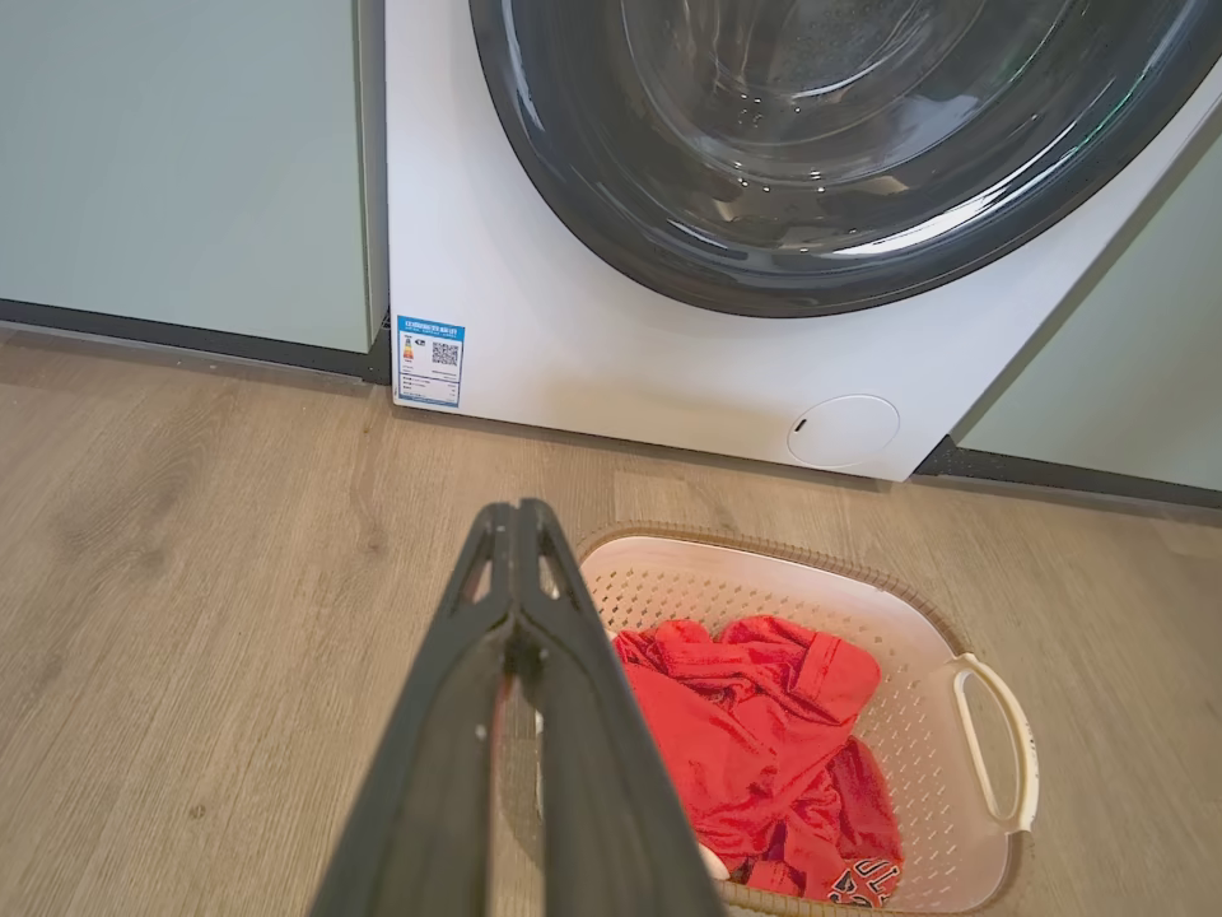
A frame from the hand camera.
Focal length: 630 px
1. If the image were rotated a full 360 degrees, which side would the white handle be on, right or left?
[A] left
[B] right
B
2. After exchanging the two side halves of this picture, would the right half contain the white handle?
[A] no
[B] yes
A
